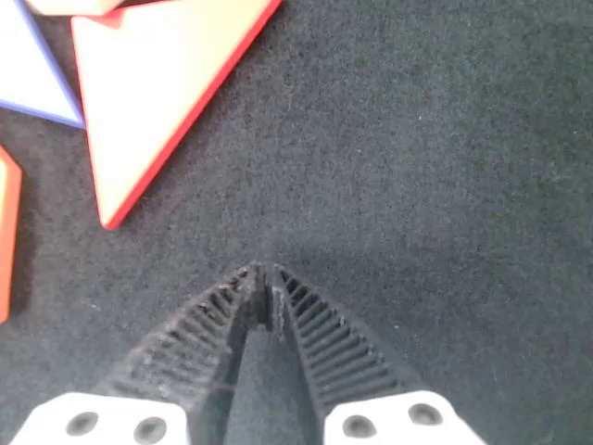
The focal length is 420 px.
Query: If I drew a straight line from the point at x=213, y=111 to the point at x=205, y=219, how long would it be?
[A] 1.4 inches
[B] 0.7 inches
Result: A
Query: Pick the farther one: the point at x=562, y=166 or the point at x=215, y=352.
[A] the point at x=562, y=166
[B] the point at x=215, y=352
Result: A
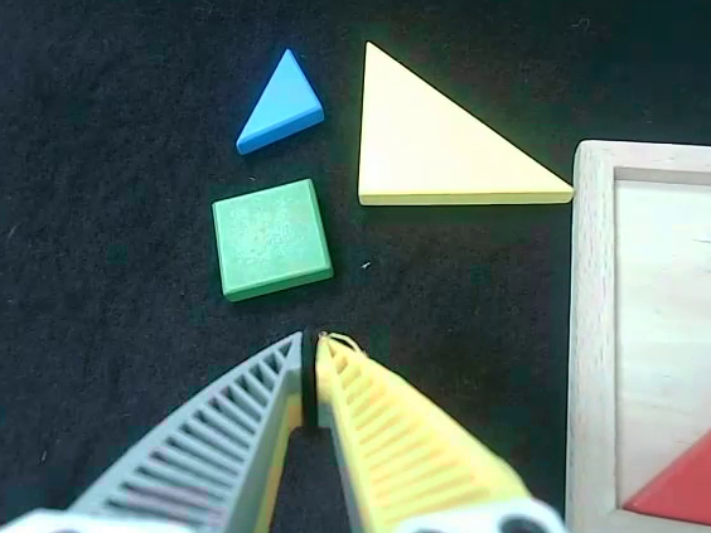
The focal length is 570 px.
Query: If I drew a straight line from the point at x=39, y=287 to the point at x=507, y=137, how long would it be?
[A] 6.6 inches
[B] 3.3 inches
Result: A
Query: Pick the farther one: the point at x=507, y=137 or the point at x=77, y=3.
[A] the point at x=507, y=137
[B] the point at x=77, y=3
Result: B
